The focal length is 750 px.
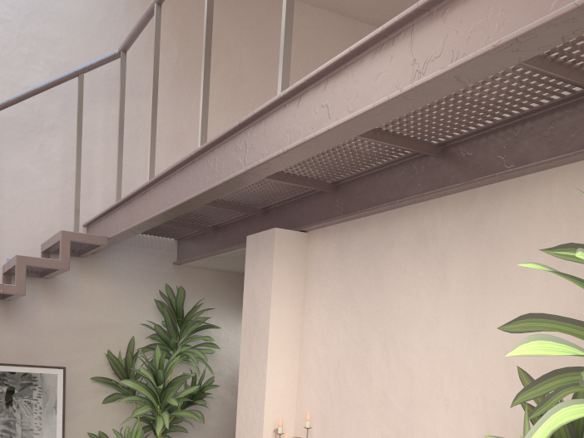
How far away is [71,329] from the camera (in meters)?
5.81

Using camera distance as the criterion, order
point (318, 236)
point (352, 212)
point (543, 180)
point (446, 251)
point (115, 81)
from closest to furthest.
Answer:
point (543, 180), point (446, 251), point (352, 212), point (318, 236), point (115, 81)

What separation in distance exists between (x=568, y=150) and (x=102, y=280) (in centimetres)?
423

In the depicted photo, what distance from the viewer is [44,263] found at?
4915mm

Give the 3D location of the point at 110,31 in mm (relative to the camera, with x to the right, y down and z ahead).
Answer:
(-1312, -1287, 6271)

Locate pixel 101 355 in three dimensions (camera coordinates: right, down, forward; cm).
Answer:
(-147, 102, 587)

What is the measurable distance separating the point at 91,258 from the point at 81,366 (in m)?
0.81

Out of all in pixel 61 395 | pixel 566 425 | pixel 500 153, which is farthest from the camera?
pixel 61 395

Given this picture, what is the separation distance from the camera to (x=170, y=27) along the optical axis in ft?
21.3

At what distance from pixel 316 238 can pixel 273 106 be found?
129cm

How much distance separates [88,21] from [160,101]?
694 mm

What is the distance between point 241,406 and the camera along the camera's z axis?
4205mm

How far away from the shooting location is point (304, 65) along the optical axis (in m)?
6.94

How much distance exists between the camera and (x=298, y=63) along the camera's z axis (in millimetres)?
6916

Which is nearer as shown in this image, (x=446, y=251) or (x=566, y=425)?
(x=566, y=425)

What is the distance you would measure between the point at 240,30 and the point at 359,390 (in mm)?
4025

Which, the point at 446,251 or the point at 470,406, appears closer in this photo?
the point at 470,406

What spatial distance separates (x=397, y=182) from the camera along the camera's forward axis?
3381 millimetres

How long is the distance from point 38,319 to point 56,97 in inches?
62.4

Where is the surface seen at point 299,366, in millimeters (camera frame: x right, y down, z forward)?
(36, 762, 4018)

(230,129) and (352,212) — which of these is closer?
(230,129)

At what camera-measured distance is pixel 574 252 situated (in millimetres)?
1269

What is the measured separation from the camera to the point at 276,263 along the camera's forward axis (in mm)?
4055
